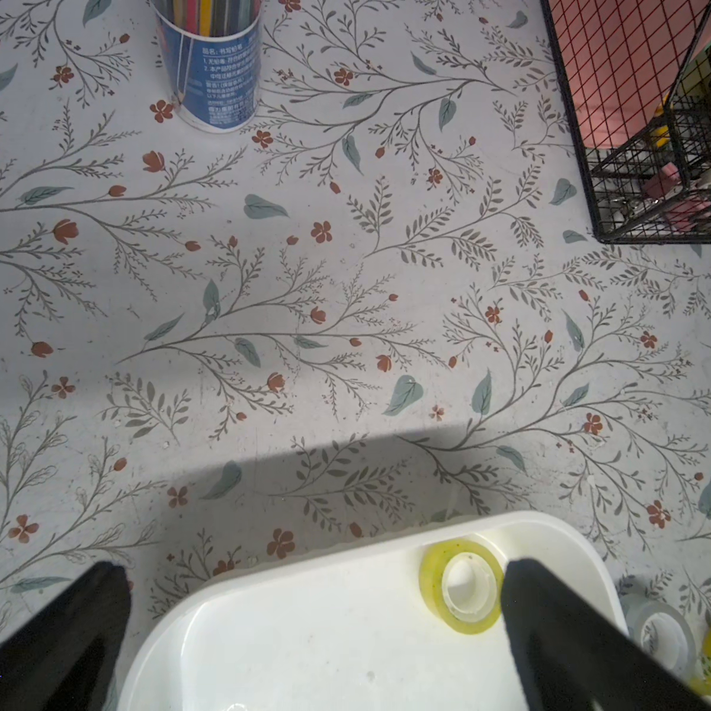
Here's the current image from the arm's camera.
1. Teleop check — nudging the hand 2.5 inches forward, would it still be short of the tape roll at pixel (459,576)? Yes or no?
yes
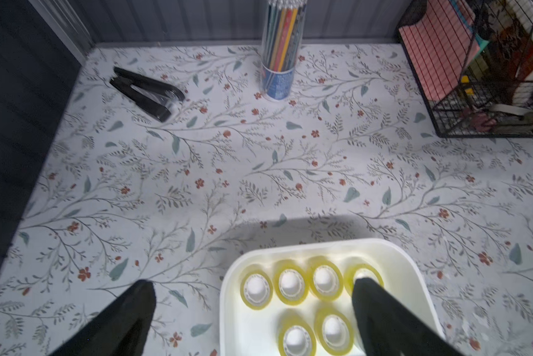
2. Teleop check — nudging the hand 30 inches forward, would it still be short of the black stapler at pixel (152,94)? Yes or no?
no
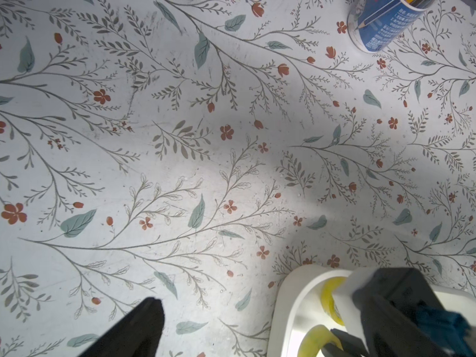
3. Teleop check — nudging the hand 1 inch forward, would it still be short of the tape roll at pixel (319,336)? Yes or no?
yes
